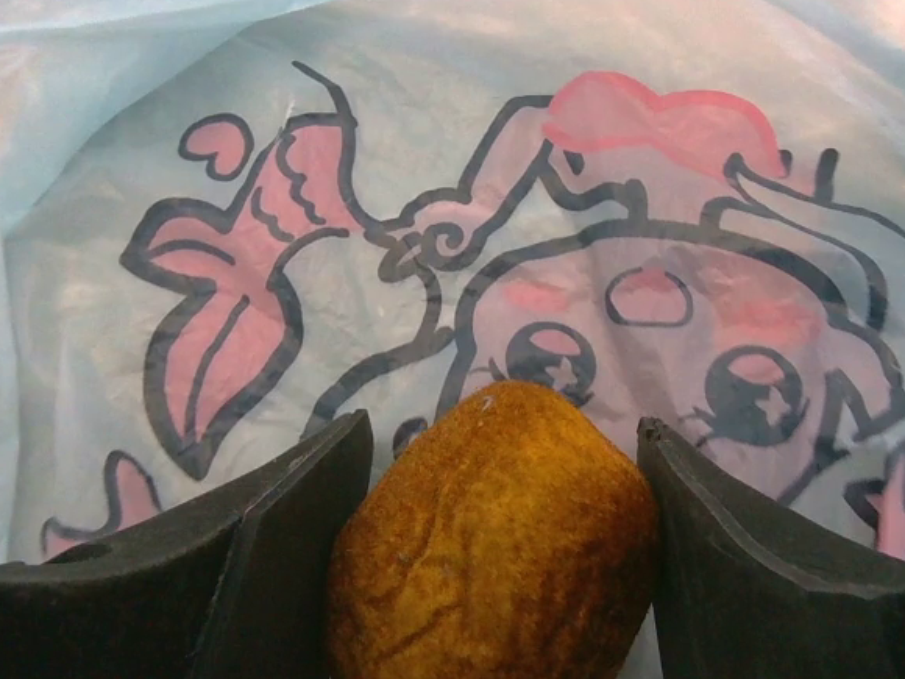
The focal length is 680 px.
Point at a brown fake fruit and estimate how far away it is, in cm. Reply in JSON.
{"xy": [493, 586], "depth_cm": 9.7}
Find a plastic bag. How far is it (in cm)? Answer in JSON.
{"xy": [86, 164], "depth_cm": 18.0}
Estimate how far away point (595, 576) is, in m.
0.101
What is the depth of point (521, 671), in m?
0.094
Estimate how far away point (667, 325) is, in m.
0.165
